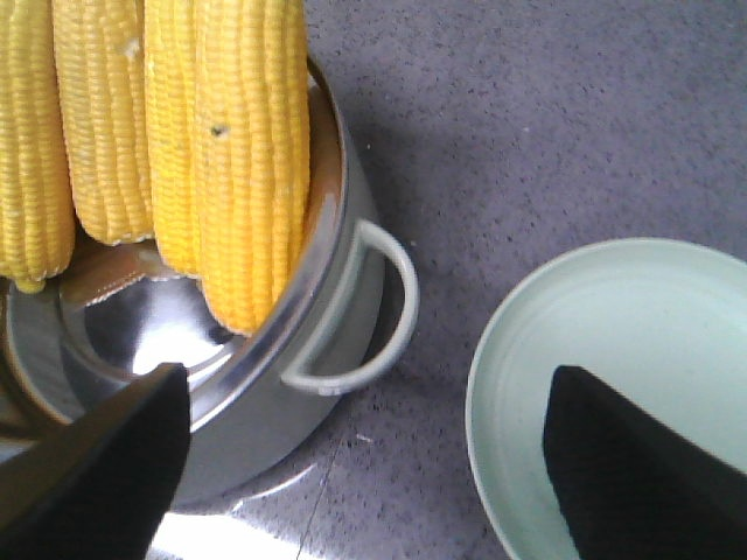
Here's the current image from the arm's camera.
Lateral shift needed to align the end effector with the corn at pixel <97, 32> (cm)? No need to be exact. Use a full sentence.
Centering the tool tip on the corn at pixel <97, 32> calls for a sideways translation of 12 cm to the left.
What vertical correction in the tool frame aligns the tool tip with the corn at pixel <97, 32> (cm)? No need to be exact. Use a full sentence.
Aligning the fingers with the corn at pixel <97, 32>, as seen in the wrist camera, takes a vertical move of 7 cm up.
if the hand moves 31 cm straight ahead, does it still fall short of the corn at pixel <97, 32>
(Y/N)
N
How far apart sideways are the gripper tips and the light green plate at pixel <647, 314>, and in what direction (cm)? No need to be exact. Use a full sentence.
Relative to the jaws, the side-to-side position of the light green plate at pixel <647, 314> is 15 cm to the right.
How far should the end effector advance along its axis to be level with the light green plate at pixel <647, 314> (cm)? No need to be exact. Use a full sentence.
Looking down the gripper's axis, the fingertips are behind the light green plate at pixel <647, 314> by 18 cm.
